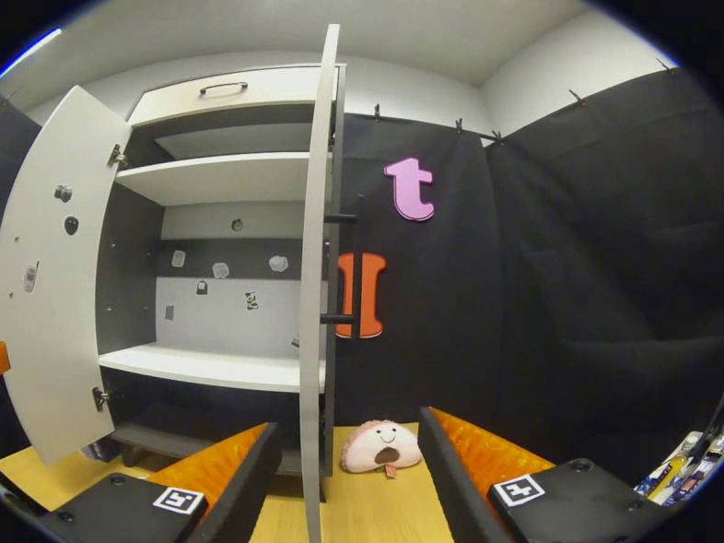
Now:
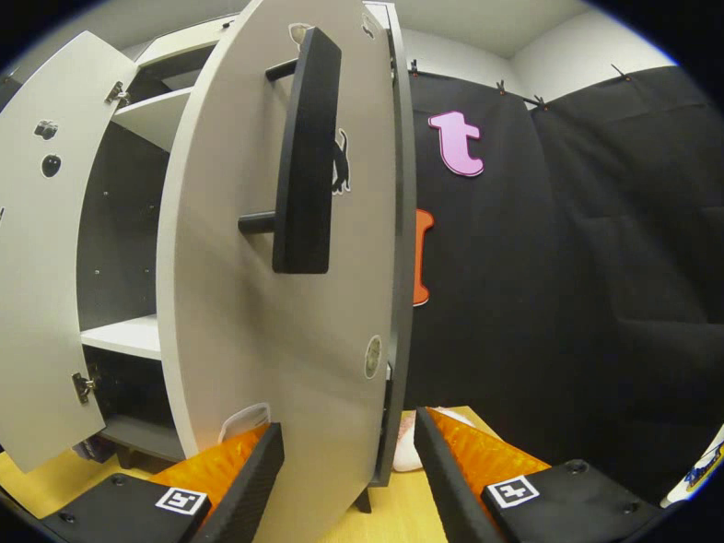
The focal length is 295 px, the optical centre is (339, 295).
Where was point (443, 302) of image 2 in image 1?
[395, 334]
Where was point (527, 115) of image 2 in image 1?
[482, 153]
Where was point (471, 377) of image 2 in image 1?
[423, 397]
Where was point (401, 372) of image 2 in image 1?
[330, 388]
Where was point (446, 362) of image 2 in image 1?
[399, 384]
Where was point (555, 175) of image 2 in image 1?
[505, 212]
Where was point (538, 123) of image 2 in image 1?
[492, 161]
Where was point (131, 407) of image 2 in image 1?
[133, 416]
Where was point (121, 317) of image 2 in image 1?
[127, 344]
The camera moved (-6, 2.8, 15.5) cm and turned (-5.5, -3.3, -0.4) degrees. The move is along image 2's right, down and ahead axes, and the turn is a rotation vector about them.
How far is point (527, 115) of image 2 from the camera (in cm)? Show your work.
Match in image 1: (482, 153)
Lens distortion: too large to triangulate
Estimated depth ~ 79.4 cm
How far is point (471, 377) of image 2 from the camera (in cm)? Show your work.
Match in image 1: (423, 397)
Lens distortion: too large to triangulate
Estimated depth ~ 85.3 cm
